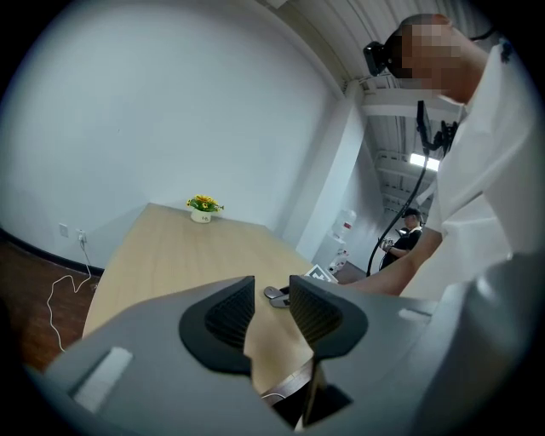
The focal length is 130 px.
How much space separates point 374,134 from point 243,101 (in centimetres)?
245.4

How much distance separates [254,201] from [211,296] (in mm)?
1064

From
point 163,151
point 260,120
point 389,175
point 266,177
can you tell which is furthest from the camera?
point 389,175

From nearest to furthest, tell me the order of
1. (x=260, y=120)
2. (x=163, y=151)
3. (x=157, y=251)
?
(x=157, y=251), (x=163, y=151), (x=260, y=120)

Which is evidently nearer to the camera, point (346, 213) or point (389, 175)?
point (346, 213)

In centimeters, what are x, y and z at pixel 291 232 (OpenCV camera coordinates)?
(21.2, 17.4, 142.1)

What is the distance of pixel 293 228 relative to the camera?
4.638ft

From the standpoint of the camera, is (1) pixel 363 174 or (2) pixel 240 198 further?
(1) pixel 363 174

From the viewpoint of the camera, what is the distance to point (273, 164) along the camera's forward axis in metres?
1.089

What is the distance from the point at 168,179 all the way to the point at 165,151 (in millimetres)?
177

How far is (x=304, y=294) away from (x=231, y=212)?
1004mm

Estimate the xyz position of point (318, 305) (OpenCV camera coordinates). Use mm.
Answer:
(31, 60, 74)

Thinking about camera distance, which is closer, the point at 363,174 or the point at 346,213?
the point at 346,213

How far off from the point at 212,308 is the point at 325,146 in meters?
1.599

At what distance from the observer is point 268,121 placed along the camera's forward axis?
904 mm

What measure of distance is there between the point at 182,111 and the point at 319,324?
104.4 centimetres

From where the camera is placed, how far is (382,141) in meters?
1.791

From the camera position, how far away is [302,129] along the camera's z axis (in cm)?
111.5

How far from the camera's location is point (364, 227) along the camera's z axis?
3164 mm

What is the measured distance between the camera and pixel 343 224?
5.935ft

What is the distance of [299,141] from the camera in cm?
114.9

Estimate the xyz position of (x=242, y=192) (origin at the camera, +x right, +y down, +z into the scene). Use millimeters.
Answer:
(-247, -193, 1017)

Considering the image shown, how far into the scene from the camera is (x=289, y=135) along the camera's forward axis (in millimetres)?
1064
